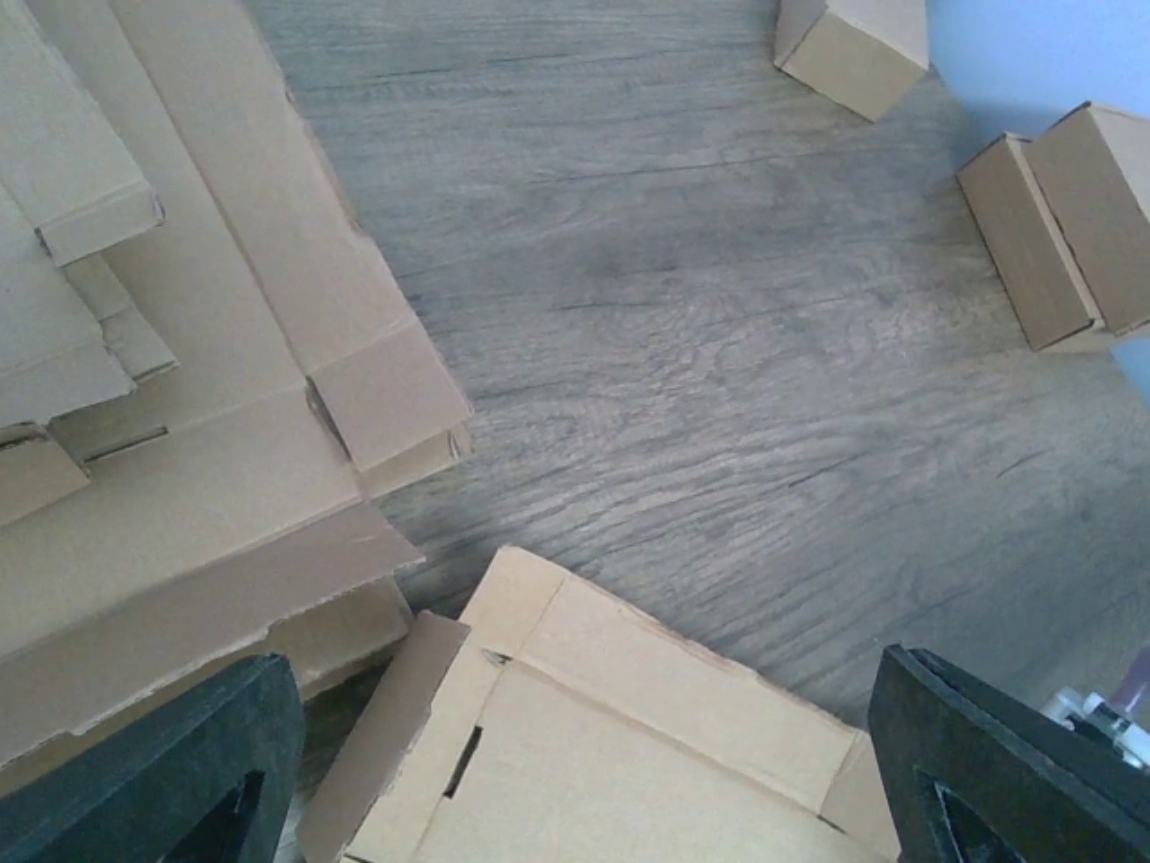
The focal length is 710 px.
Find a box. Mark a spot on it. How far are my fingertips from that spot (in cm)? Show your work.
Where the fingertips would meet: pixel (586, 694), depth ≈ 9.5 cm
Box: pixel (859, 53), depth ≈ 55.9 cm
Ahead = object depth - fingertip depth = 55.9 - 9.5 = 46.4 cm
Right of the fingertips ≈ 22.2 cm
Down from the fingertips ≈ -34.3 cm
Total distance = sqrt(ahead^2 + right^2 + down^2) = sqrt(46.4^2 + 22.2^2 + (-34.3)^2) = 61.8 cm
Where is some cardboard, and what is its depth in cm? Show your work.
Location: (1091, 166)
Opposite edges: (1088, 103), (1088, 290)
Apparent span = 290 - 103 = 187 px
True span ≈ 14.7 cm
Distance = focal length * true span / apparent span = 710 * 14.7 / 187 = 55.8 cm
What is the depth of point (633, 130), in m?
0.489
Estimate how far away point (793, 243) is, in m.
0.512
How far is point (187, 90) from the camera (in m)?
0.345
